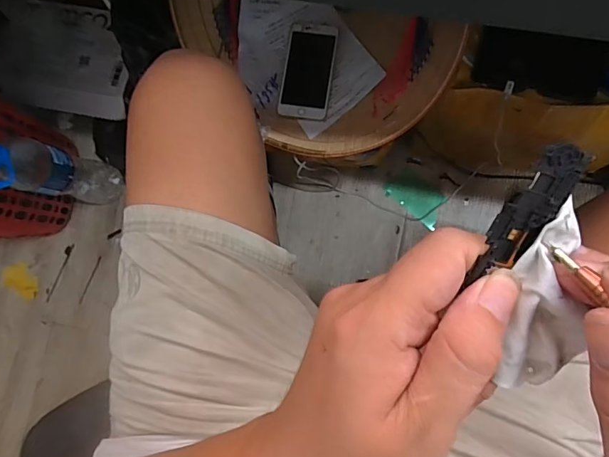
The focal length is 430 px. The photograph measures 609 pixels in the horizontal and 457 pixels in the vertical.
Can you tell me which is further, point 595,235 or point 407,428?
point 595,235

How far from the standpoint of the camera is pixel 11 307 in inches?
37.20

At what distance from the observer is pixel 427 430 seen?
0.147 m

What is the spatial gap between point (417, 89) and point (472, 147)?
313mm

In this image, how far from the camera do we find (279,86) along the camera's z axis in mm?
666

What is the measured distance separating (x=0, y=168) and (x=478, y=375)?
0.750 m

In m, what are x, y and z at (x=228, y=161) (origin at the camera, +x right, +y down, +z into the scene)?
(-0.069, -0.062, 0.402)

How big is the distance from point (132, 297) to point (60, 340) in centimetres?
69.3

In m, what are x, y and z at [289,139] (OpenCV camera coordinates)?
(-0.022, -0.135, 0.660)

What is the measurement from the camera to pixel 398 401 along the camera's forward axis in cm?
15.1

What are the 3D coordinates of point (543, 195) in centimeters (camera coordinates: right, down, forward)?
(8.3, -1.2, 14.5)

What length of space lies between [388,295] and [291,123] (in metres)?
0.546

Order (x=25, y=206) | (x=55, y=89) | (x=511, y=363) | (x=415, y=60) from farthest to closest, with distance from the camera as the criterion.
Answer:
1. (x=55, y=89)
2. (x=25, y=206)
3. (x=415, y=60)
4. (x=511, y=363)

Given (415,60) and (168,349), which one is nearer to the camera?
(168,349)

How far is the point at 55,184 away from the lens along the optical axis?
0.741 m

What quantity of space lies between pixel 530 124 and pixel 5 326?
1072mm

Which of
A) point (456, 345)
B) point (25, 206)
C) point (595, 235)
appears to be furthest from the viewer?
point (25, 206)

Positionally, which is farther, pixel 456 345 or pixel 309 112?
pixel 309 112

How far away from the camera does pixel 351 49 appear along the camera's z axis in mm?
658

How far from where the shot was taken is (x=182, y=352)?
36.6 cm

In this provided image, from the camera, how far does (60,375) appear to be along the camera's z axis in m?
0.942

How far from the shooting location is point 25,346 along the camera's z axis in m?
0.943

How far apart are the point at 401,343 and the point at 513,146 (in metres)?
0.786
